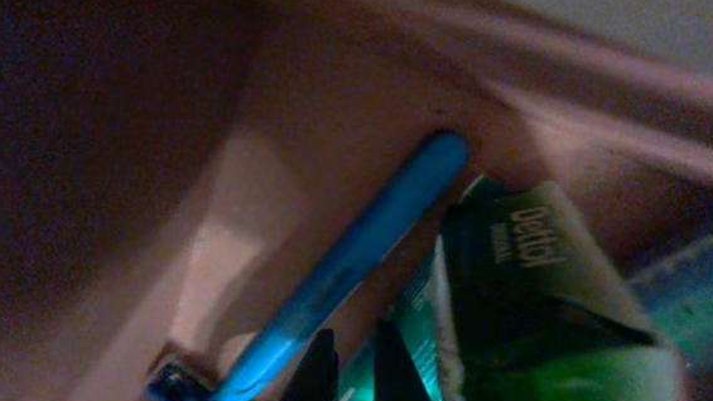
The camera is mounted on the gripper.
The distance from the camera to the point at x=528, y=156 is 10 centimetres.
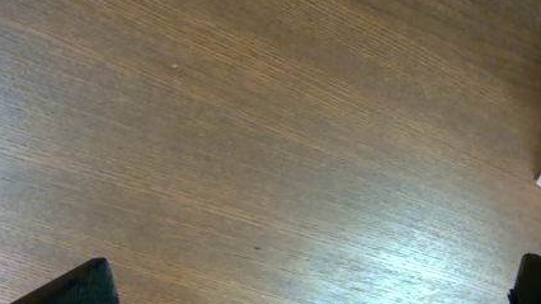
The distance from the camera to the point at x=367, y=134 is 29 centimetres.
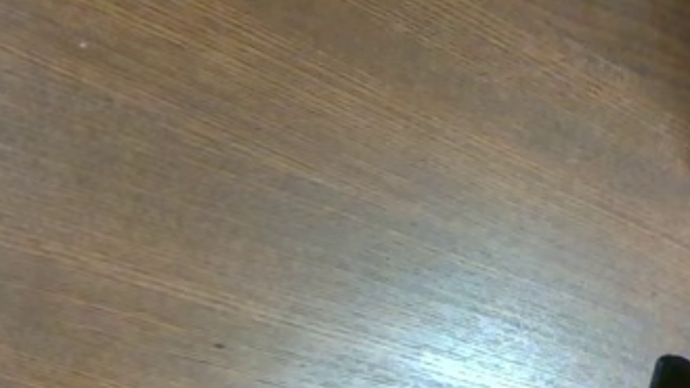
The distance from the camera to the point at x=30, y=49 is 25 centimetres.
